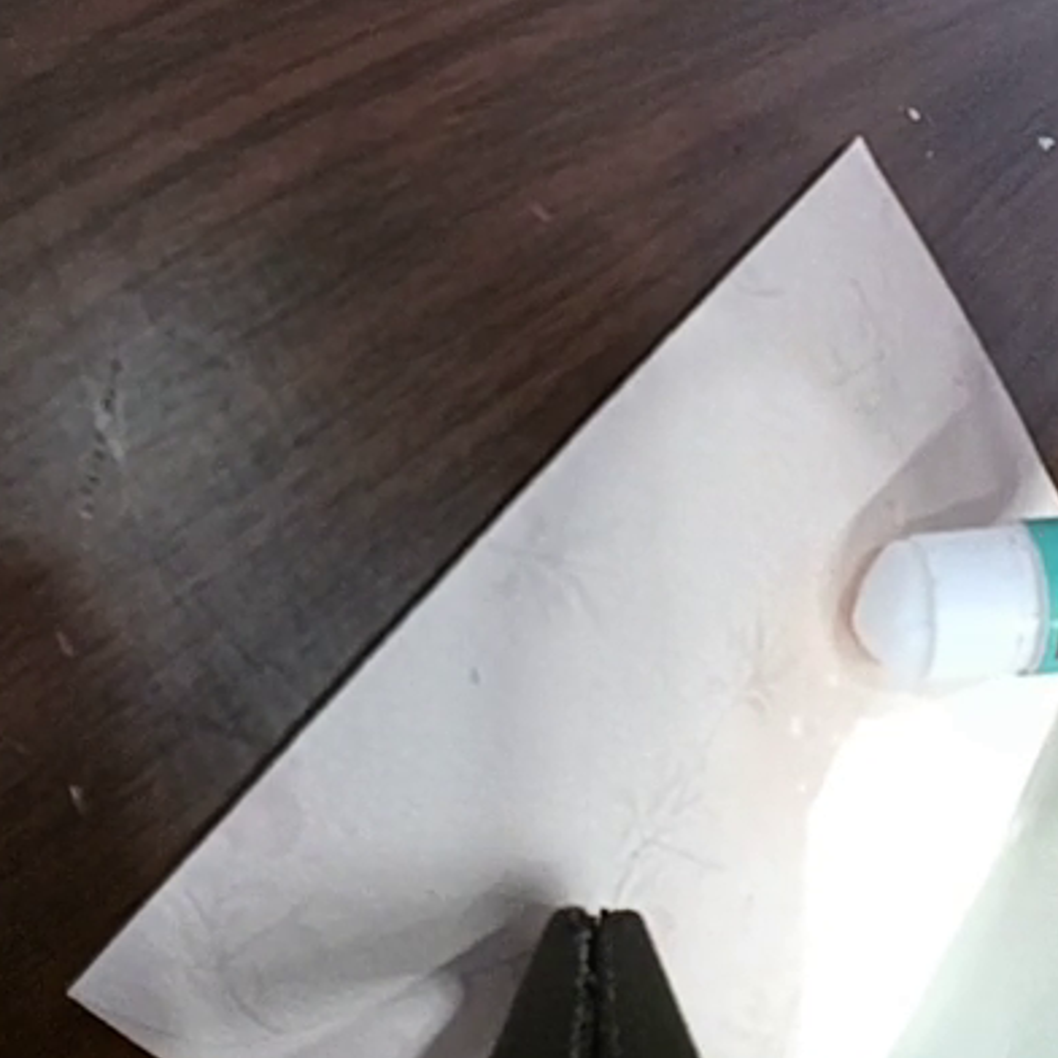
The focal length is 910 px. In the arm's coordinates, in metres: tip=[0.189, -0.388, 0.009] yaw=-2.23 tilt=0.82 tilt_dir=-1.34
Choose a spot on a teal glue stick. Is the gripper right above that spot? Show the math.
Teal glue stick: at (1040, 597)
Spot straight below the gripper: (577, 940)
Error right in the picture ≈ 0.058 m
Error up in the picture ≈ 0.040 m
Picture right, in the arm's axes = (cos(yaw), sin(yaw)) = (cos(-2.23), sin(-2.23)) = (-0.612, -0.790)
Picture up, in the arm's axes = (-sin(yaw), cos(yaw)) = (0.790, -0.612)
Move = error right × picture right + error up × picture up = 0.058 × (-0.612, -0.790) + 0.040 × (0.790, -0.612) = (-0.004, -0.070) m
New position = tip + move = (0.189, -0.388) + (-0.004, -0.070) = (0.185, -0.458) m
Distance to move = √((-0.004)² + (-0.070)²) = 0.070 m
Lined up (within 0.02 m)? 0.070 ≥ 0.02, so no
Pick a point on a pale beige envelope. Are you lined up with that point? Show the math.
Pale beige envelope: at (962, 894)
Spot straight below the gripper: (577, 940)
Error right in the picture ≈ 0.081 m
Error up in the picture ≈ -0.011 m, after correcting for the viewing angle (in raw pixels, the point is above the landing spot)
Picture right, in the arm's axes = (cos(yaw), sin(yaw)) = (cos(-2.23), sin(-2.23)) = (-0.612, -0.790)
Picture up, in the arm's axes = (-sin(yaw), cos(yaw)) = (0.790, -0.612)
Move = error right × picture right + error up × picture up = 0.081 × (-0.612, -0.790) + (-0.011) × (0.790, -0.612) = (-0.058, -0.057) m
New position = tip + move = (0.189, -0.388) + (-0.058, -0.057) = (0.131, -0.445) m
Distance to move = √((-0.058)² + (-0.057)²) = 0.081 m
Lined up (within 0.02 m)? 0.081 ≥ 0.02, so no
